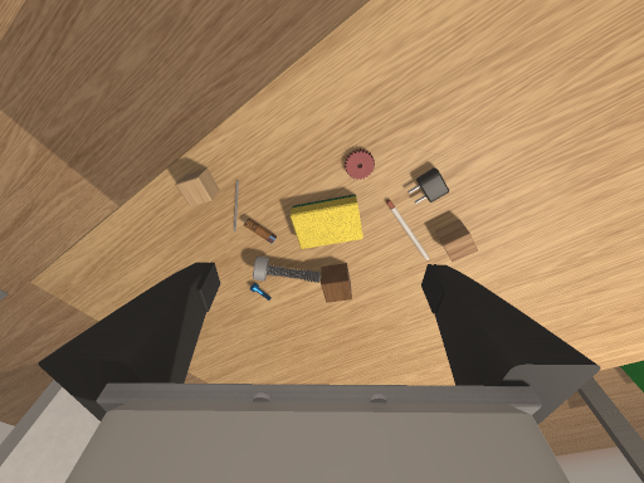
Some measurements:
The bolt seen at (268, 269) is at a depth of 43.1 cm.
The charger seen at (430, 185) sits 34.7 cm from the camera.
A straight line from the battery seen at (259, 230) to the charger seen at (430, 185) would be 24.3 cm long.
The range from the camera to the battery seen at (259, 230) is 40.1 cm.
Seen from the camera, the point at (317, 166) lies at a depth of 35.5 cm.
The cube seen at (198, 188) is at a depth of 34.0 cm.
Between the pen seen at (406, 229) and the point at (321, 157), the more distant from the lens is the pen seen at (406, 229).
